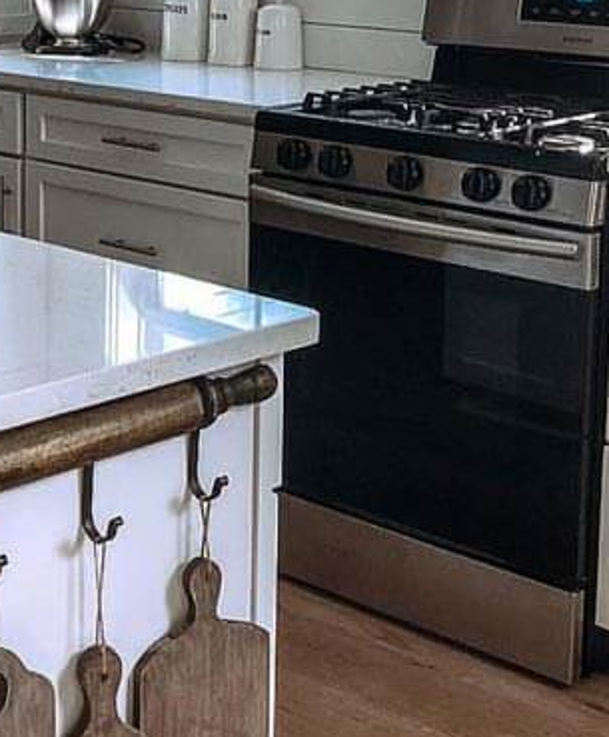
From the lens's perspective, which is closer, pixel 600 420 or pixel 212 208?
pixel 600 420

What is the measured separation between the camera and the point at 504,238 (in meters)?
2.94

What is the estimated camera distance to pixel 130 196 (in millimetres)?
3709

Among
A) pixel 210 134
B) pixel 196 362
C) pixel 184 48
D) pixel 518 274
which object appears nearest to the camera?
pixel 196 362

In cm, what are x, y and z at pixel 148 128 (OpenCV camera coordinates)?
(-33, -50, 363)

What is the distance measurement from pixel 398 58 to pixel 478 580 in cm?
134

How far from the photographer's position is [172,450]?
1704mm

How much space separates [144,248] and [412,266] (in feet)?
2.66

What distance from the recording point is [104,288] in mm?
1817

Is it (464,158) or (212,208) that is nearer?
(464,158)

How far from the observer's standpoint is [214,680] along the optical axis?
177 centimetres

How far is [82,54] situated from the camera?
436cm

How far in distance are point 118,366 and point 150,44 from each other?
3.10 m

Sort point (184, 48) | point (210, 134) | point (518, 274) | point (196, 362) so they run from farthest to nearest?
point (184, 48)
point (210, 134)
point (518, 274)
point (196, 362)

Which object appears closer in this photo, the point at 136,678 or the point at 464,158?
the point at 136,678

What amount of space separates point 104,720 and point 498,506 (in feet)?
4.94

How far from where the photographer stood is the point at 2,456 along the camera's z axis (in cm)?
148

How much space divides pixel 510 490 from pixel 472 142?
0.60m

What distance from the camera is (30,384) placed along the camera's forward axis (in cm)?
148

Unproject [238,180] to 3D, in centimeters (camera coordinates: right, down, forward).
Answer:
(-13, -37, 345)

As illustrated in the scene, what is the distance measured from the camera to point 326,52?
406 cm

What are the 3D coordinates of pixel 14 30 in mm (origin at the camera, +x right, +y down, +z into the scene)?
(-805, -935, 4741)

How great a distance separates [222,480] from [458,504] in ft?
4.70
